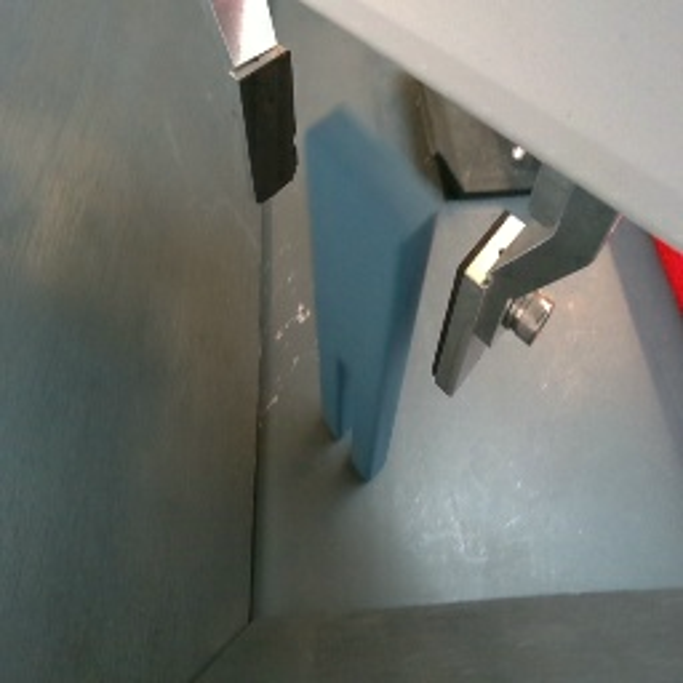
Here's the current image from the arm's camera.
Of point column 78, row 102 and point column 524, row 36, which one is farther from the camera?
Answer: point column 78, row 102
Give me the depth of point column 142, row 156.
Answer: 9.2 in
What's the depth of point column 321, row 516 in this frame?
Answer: 8.8 in
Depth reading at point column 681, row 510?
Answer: 8.7 in
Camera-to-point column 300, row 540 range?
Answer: 8.6 in
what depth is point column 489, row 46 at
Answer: 2.7 in
